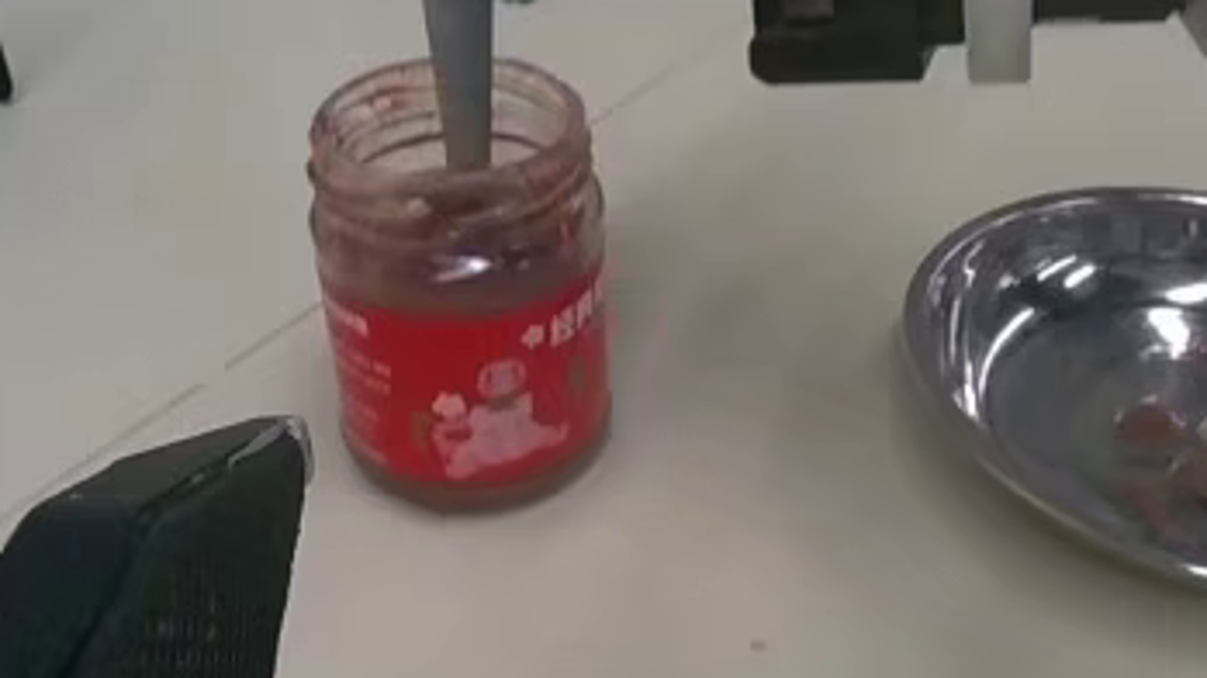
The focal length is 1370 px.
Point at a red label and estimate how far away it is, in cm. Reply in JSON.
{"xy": [454, 399], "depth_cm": 25.9}
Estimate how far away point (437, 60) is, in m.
0.248
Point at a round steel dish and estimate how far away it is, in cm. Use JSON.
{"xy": [1101, 337], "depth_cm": 32.5}
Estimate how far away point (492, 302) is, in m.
0.250
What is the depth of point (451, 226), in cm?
24.2
